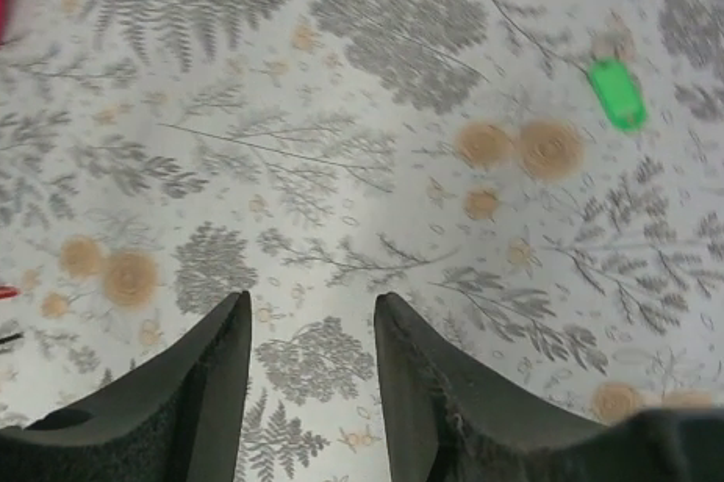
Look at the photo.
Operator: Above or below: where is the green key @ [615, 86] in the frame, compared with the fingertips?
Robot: above
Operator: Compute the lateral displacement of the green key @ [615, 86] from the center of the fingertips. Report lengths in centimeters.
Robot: right by 18.6
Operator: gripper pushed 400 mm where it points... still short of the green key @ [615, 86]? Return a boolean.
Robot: false
